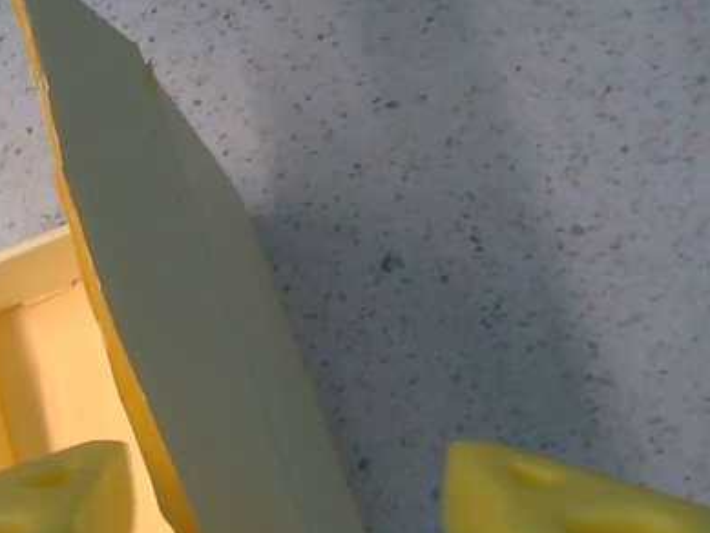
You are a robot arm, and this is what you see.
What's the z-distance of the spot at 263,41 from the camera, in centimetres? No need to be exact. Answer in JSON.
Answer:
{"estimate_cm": 29}
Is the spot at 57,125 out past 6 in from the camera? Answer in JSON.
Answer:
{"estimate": false}
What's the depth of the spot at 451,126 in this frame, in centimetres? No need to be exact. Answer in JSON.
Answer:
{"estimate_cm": 28}
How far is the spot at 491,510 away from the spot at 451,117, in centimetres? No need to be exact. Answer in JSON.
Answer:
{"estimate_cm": 23}
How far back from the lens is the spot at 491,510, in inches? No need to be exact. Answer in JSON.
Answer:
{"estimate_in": 3}
